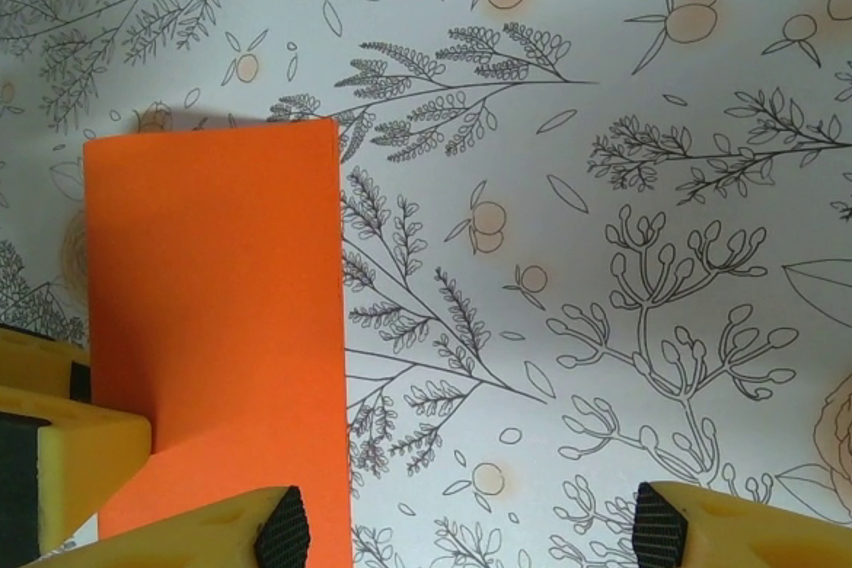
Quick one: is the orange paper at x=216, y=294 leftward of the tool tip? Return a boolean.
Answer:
True
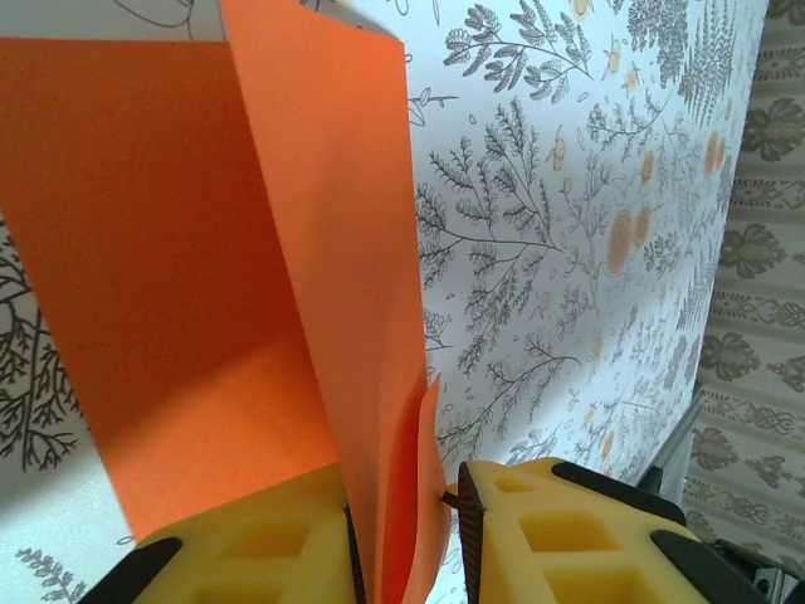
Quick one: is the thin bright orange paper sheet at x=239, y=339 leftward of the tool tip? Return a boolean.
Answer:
True
